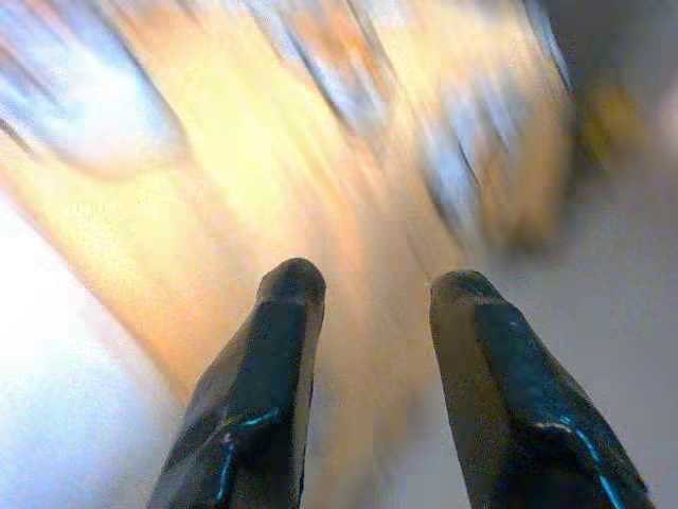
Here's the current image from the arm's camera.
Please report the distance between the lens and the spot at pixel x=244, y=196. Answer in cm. 28.1 cm.
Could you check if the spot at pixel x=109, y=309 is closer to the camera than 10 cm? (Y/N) N.
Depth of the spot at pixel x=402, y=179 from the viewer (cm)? 38.7 cm.
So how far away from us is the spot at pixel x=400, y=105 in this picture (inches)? 16.6 in.
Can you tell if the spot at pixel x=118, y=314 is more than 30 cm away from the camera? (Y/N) N.
